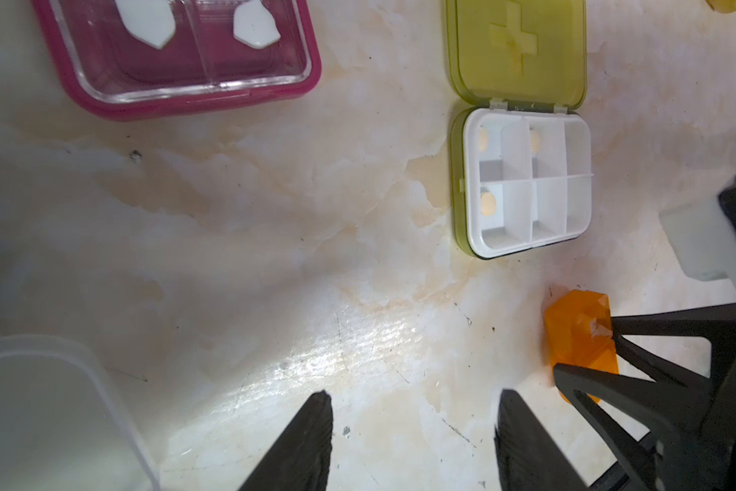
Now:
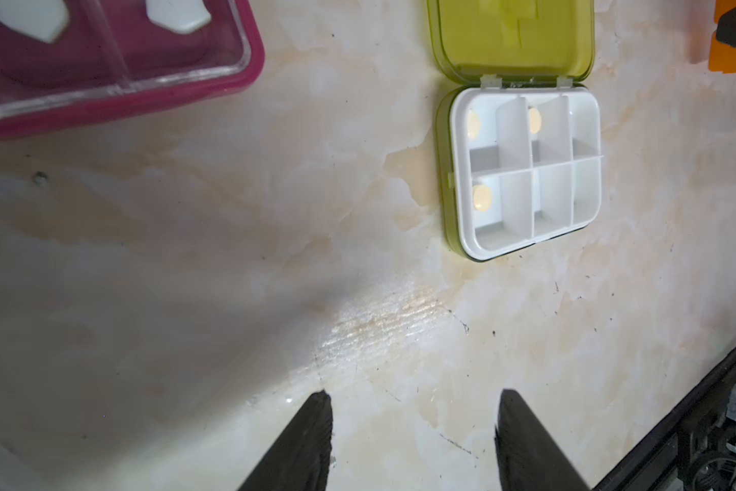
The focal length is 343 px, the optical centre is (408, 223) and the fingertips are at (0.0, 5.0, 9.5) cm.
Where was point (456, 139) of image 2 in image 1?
[468, 151]
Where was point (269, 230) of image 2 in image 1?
[307, 215]
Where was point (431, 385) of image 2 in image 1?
[436, 371]
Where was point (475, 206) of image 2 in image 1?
[481, 210]
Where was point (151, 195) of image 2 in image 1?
[217, 177]
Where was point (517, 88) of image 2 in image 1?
[520, 112]
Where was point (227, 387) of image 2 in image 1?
[264, 350]
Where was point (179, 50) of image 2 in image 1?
[252, 61]
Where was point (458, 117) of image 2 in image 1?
[470, 132]
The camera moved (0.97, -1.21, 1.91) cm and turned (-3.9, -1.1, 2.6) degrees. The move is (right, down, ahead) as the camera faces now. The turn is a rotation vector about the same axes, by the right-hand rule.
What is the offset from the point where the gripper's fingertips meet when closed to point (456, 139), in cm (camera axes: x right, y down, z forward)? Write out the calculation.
Same point in image 1: (468, 151)
Lens distortion: small
Without the rotation = (468, 151) rotated by (3.9, 1.1, -2.6) degrees = (472, 123)
Parallax in x = 472 - 456 = 16 px
Pixels from centre = 472 - 408 = 64 px
Depth = (focal length * move right - pixels from centre * move ahead) / parallax = (343 * 0.97 - 64 * 1.91) / 16 = (332.71 - 122.24) / 16 = 210.47 / 16 = 13.2 cm
Right of the camera ~ 1.9 cm
Down from the camera ~ -3.0 cm
Offset = (right, down, depth) - fingertips = (1.9, -3.0, 13.2) - (0.0, 5.0, 9.5) = (1.9, -8.0, 3.7) cm
Is that point where the fingertips would close? no
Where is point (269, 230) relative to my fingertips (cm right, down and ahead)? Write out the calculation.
Same point in image 1: (307, 215)
Lens distortion: small
Without the rotation = (307, 215) rotated by (3.9, 1.1, -2.6) degrees = (313, 196)
Parallax in x = 313 - 269 = 44 px
Pixels from centre = 313 - 408 = -95 px
Depth = (focal length * move right - pixels from centre * move ahead) / parallax = (343 * 0.97 - (-95) * 1.91) / 44 = (332.71 - (-181.45)) / 44 = 514.16 / 44 = 11.7 cm
Right of the camera = (x - centre x) * depth / focal length = (269 - 408) * 11.7 / 343 = -4.7 cm
Down from the camera = (y - centre y) * depth / focal length = (230 - 223) * 11.7 / 343 = 0.2 cm
Offset = (right, down, depth) - fingertips = (-4.7, 0.2, 11.7) - (0.0, 5.0, 9.5) = (-4.7, -4.8, 2.2) cm
Is that point where the fingertips would close? no
